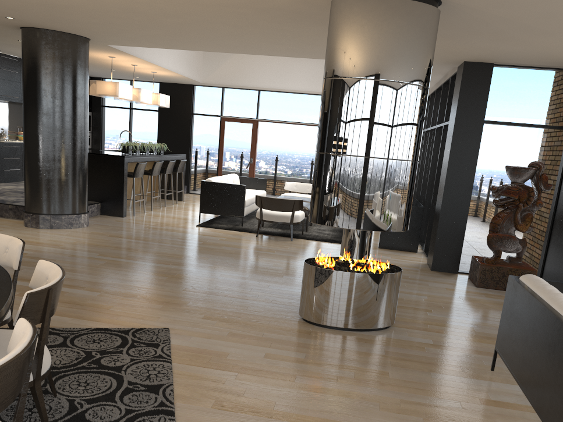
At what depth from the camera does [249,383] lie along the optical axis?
3.25 m

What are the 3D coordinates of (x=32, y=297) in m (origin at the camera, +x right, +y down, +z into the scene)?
(-1.11, 0.39, 2.25)

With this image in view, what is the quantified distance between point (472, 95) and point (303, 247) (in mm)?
3120

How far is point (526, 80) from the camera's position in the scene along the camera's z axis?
6708mm

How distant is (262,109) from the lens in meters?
13.1

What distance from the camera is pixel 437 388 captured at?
3.43 m

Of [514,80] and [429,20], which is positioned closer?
[429,20]

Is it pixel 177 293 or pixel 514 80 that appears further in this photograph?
pixel 514 80

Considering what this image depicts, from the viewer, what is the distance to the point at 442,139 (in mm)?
8101

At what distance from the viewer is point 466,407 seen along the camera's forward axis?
3192 mm

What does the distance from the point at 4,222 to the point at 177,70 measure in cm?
496

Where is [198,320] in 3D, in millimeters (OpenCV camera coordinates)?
(-710, 932, 4313)

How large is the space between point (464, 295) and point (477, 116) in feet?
7.80

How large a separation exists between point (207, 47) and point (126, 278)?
3.68 meters

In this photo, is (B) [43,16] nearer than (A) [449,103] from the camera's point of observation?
Yes

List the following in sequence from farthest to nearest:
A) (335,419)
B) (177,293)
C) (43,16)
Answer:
(43,16)
(177,293)
(335,419)

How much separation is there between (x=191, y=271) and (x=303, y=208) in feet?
11.9

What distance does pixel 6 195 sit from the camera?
8906 mm

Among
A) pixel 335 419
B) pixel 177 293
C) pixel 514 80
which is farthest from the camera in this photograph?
pixel 514 80

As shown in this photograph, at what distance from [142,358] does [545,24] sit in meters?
4.32

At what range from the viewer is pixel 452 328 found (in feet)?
15.4

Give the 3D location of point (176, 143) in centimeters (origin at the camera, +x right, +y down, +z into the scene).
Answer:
(-270, -172, 1340)

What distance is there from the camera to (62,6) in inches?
223
